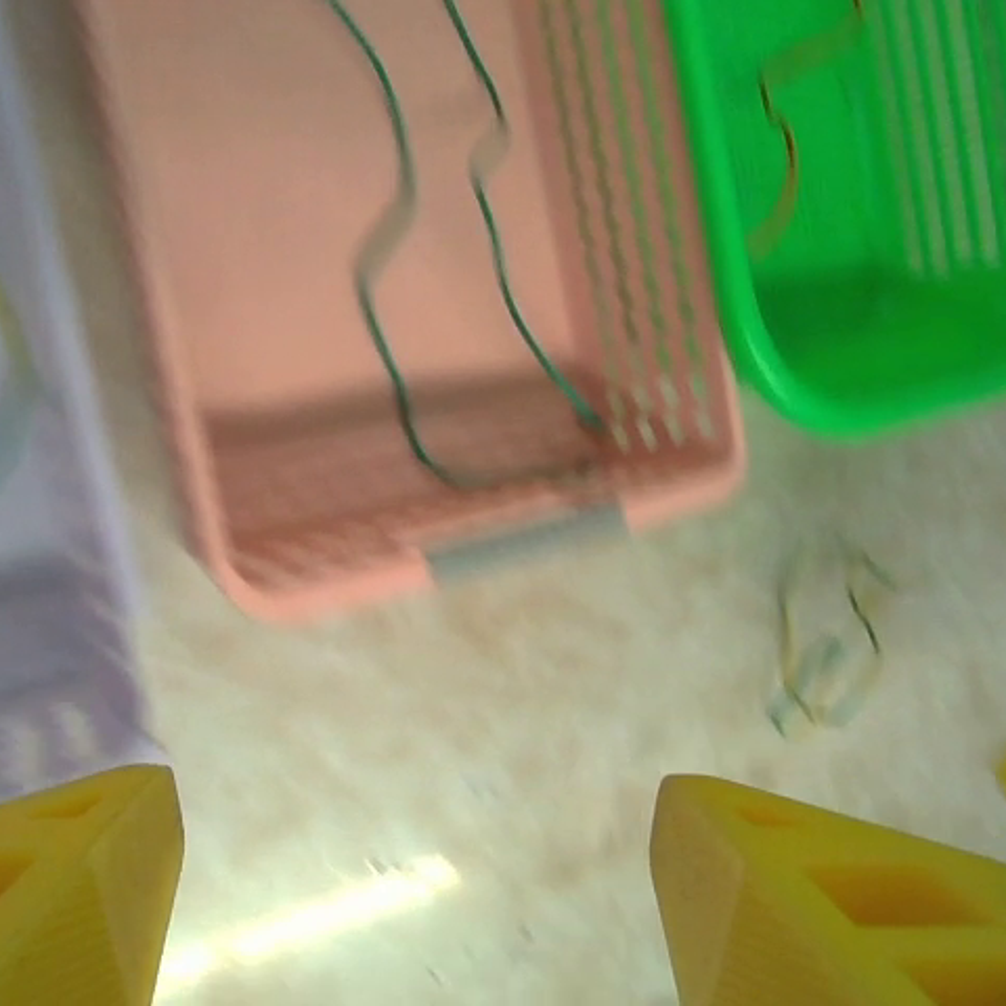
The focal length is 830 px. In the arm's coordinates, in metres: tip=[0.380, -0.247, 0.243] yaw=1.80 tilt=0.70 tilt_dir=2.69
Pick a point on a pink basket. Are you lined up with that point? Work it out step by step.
Pink basket: at (237, 252)
Spot straight below the gripper: (117, 644)
Error right in the picture ≈ 0.037 m
Error up in the picture ≈ 0.147 m
Picture right, in the arm's axes = (cos(yaw), sin(yaw)) = (cos(1.80), sin(1.80)) = (-0.227, 0.974)
Picture up, in the arm's axes = (-sin(yaw), cos(yaw)) = (-0.974, -0.227)
Move = error right * picture right + error up * picture up = 0.037 * (-0.227, 0.974) + 0.147 * (-0.974, -0.227) = (-0.152, 0.003) m
Target = tip + move = (0.380, -0.247) + (-0.152, 0.003) = (0.228, -0.244) m
Length of the move = sqrt((-0.152)^2 + 0.003^2) = 0.152 m
Lined up (within 0.02 m)? 0.152 >= 0.02, so no
